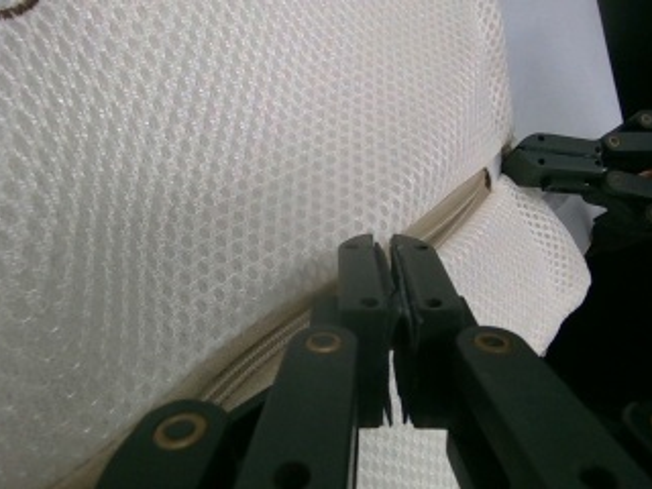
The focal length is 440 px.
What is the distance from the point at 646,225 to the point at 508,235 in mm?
66

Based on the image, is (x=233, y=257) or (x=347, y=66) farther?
(x=347, y=66)

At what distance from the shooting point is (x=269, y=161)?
0.403ft

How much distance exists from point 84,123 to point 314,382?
0.073 metres

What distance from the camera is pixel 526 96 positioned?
0.780 ft

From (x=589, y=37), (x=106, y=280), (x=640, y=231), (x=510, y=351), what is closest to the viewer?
(x=510, y=351)

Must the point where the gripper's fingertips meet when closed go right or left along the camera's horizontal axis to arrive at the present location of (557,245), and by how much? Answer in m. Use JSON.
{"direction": "right", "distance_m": 0.100}

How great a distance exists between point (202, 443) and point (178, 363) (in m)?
0.035

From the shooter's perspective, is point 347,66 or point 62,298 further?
point 347,66

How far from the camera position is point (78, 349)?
0.080 m

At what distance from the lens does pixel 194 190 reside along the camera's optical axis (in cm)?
10.9

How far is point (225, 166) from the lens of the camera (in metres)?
0.115

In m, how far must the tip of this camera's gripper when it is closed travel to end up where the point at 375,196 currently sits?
0.027

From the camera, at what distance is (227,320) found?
0.302ft

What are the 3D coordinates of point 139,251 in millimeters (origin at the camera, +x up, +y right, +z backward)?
(-2, -42, -100)

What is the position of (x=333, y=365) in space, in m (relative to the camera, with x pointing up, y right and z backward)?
(-0.018, 0.001, -0.066)

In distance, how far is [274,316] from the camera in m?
0.098

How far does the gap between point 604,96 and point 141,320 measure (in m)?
0.377

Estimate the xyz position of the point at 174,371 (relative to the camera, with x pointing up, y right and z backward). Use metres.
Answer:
(-0.024, -0.029, -0.085)

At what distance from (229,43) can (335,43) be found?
0.128ft

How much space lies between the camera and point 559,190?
207 mm

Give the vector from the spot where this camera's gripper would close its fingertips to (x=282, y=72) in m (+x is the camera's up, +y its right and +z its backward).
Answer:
(0.057, -0.026, -0.014)

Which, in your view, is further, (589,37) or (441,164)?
(589,37)

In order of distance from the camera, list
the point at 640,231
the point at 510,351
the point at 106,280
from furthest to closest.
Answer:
the point at 640,231
the point at 106,280
the point at 510,351

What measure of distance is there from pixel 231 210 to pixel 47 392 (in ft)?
0.181

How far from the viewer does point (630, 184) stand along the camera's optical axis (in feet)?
0.635

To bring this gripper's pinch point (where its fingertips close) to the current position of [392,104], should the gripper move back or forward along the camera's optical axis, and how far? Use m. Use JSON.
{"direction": "forward", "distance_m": 0.038}
